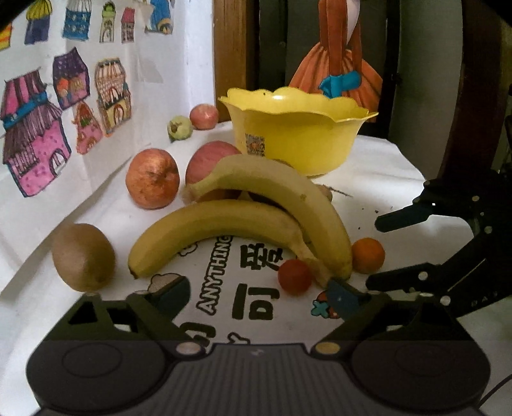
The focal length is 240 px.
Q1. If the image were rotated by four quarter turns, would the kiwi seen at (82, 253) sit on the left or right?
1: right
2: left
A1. 2

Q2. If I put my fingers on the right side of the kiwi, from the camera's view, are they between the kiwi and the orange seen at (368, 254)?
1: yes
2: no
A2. 1

